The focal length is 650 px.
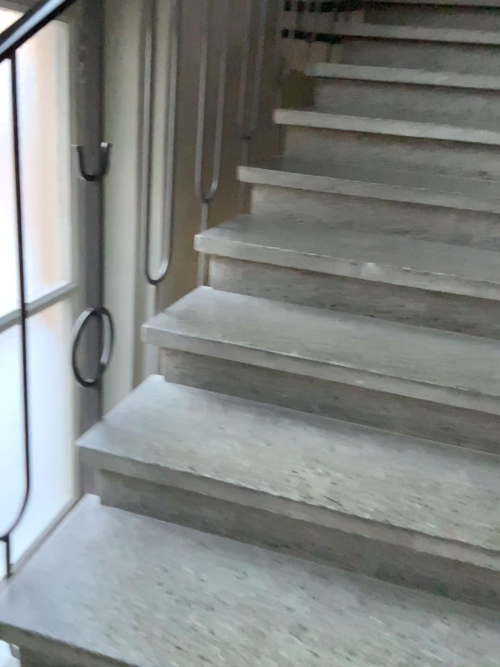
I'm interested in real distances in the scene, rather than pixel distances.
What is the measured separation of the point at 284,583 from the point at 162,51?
1726mm

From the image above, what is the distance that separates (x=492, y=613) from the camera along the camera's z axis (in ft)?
4.03

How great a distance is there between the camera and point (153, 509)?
4.66ft

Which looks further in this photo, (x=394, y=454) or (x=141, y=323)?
(x=141, y=323)

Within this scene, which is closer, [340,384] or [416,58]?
[340,384]

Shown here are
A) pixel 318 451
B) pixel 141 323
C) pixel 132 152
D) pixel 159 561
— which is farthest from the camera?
pixel 141 323

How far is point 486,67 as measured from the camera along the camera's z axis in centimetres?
237

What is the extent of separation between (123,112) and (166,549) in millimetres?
1415

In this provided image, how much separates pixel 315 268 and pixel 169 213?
0.88 m

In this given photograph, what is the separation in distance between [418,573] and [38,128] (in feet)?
5.66

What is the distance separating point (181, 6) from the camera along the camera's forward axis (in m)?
2.17

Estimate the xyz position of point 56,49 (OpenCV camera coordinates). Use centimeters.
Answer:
(-58, -86, 192)

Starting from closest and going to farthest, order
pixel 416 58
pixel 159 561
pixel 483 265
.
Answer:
pixel 159 561 < pixel 483 265 < pixel 416 58

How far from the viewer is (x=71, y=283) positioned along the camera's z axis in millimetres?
1524

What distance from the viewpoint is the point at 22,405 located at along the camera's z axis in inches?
76.0

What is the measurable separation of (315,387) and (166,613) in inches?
23.8

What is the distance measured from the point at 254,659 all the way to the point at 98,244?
58.7 inches

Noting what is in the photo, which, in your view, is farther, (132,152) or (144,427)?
(132,152)

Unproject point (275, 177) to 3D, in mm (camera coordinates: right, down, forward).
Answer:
(82, -498, 2048)

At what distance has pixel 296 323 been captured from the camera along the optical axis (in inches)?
66.1

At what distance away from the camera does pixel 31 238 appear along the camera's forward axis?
2.12 metres

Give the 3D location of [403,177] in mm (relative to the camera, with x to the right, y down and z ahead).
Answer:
(501, -509, 2093)

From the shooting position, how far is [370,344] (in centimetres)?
156
